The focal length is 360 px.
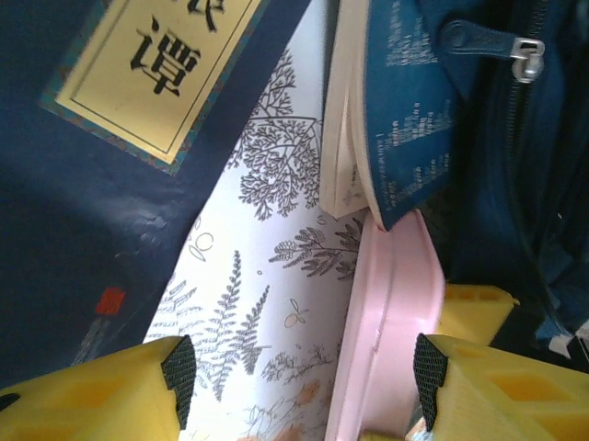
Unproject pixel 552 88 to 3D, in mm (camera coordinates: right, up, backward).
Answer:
(113, 59, -157)

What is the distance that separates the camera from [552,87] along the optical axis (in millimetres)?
157

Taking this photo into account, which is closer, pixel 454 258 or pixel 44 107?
pixel 44 107

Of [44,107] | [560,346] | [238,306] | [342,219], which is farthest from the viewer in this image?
[560,346]

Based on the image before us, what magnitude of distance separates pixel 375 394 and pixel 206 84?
121 mm

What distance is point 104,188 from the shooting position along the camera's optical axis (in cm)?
9.2

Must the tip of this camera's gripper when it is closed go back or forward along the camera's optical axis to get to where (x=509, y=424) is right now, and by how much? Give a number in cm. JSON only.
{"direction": "back", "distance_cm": 4.0}

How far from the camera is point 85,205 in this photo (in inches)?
3.53

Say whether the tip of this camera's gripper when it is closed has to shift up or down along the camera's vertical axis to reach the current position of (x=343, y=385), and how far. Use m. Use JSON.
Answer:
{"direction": "down", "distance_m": 0.030}

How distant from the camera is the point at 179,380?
84 millimetres

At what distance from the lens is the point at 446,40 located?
5.81 inches

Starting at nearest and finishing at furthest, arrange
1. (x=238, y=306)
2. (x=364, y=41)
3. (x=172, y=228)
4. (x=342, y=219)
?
1. (x=172, y=228)
2. (x=364, y=41)
3. (x=238, y=306)
4. (x=342, y=219)

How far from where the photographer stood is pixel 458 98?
177mm

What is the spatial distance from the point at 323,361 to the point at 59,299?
16.4 centimetres

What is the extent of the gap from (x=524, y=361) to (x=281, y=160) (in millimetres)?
105

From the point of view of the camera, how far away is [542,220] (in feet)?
0.619

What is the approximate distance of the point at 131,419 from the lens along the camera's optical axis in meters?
0.061

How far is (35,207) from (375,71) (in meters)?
0.119

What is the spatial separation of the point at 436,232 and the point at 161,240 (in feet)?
0.680

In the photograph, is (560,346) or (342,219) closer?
(342,219)

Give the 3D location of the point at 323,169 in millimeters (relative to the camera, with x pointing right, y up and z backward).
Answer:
(12, 23, -162)

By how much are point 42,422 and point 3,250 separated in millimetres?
44

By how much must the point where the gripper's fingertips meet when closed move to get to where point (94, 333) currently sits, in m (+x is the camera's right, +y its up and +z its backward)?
(-0.056, 0.004, -0.001)

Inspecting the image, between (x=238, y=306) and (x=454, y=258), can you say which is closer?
(x=238, y=306)

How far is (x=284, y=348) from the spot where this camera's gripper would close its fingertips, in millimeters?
101

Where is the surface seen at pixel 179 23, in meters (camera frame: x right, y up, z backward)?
(-0.031, 0.051, -0.092)

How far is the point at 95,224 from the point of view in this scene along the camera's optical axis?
0.092m
